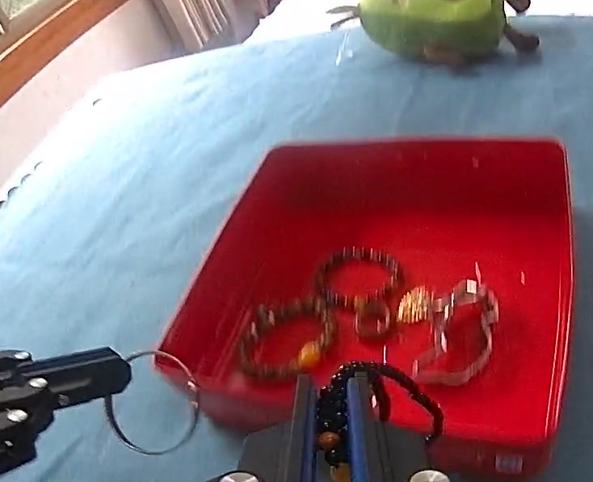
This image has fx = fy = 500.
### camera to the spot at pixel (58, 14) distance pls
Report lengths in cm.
156.9cm

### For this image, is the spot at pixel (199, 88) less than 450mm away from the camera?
no

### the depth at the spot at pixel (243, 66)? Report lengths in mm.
767mm

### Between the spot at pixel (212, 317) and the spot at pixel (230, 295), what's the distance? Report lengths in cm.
2.7cm

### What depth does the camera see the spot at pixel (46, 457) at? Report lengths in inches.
14.5in

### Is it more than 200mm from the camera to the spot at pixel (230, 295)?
yes

